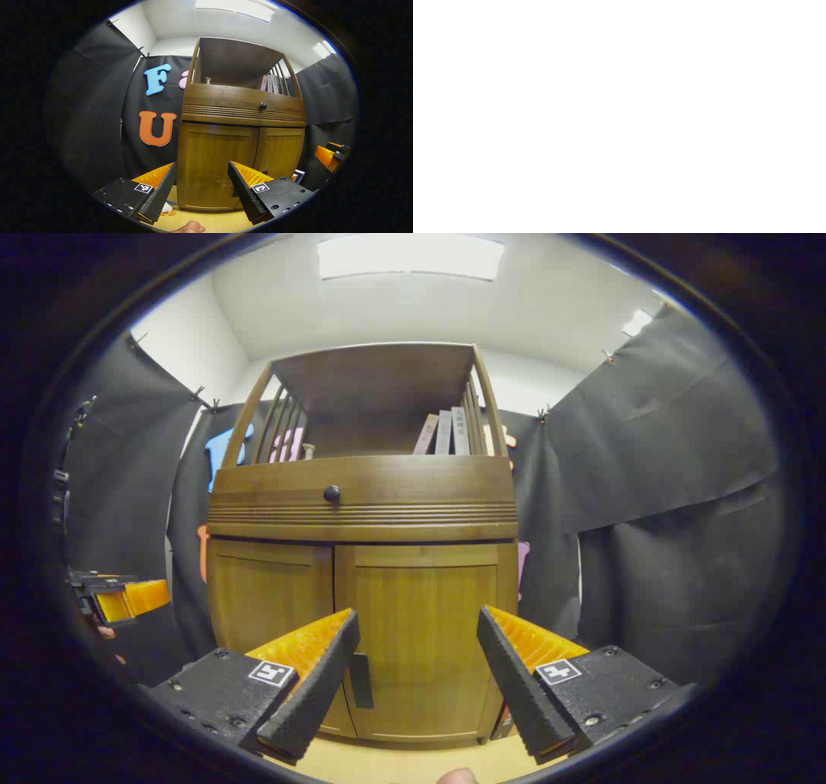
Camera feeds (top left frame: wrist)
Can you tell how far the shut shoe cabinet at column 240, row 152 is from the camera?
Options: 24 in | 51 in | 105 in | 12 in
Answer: 12 in
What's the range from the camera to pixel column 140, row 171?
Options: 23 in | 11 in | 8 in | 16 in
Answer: 23 in
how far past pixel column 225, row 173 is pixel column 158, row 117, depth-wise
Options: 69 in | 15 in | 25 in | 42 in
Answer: 15 in
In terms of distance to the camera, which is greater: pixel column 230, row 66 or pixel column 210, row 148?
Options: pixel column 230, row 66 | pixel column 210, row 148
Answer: pixel column 230, row 66
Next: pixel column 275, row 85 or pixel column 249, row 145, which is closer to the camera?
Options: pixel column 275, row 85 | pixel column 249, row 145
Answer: pixel column 249, row 145
